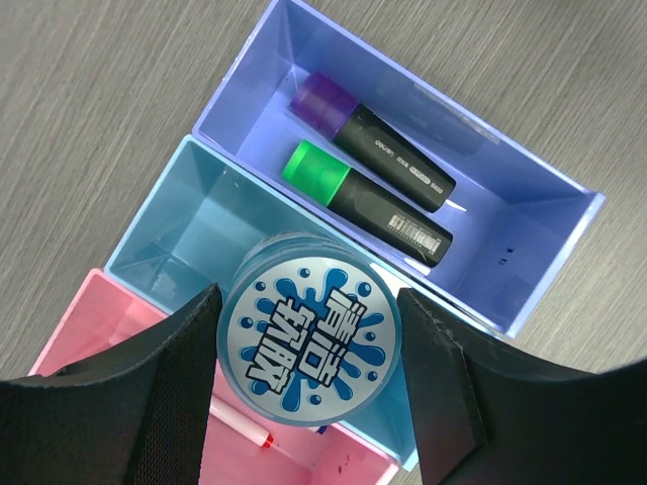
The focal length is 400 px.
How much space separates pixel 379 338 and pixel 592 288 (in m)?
0.189

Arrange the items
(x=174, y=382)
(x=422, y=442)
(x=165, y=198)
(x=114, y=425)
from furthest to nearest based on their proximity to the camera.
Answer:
(x=165, y=198), (x=422, y=442), (x=174, y=382), (x=114, y=425)

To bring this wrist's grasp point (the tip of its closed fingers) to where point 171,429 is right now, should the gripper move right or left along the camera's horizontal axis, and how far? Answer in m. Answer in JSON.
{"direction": "left", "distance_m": 0.031}

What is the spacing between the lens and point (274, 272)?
5.07 inches

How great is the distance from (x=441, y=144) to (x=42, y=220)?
249 mm

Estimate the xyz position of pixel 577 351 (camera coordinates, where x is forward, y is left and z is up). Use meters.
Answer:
(0.252, -0.162, -0.068)

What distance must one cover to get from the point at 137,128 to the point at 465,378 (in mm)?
239

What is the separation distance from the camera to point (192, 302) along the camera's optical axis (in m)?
0.124

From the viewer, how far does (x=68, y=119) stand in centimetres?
24.4

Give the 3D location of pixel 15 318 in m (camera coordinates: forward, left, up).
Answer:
(0.256, 0.202, -0.048)

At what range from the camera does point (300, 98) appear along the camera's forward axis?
0.740 feet

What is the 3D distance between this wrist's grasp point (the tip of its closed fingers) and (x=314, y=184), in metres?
0.093

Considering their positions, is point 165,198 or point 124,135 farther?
point 124,135

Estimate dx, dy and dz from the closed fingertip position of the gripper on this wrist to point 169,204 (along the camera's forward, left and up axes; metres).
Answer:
(0.047, 0.074, 0.038)

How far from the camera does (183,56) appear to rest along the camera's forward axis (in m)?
0.240

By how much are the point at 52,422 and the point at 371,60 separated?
6.79 inches

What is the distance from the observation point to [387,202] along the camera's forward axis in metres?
0.228

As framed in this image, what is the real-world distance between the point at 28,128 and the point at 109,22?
0.083m

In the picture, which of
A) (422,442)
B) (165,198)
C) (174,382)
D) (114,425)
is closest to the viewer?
(114,425)

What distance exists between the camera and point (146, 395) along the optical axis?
0.074 m

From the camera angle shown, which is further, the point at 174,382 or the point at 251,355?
the point at 251,355

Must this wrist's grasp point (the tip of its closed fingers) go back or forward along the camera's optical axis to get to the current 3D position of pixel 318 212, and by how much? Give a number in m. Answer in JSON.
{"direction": "forward", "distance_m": 0.023}

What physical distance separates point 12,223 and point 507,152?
0.961ft

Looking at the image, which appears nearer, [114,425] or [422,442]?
[114,425]

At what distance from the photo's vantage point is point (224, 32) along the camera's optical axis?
238mm

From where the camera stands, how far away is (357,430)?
7.20 inches

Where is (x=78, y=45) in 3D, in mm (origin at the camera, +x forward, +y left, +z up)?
(241, 151, 122)
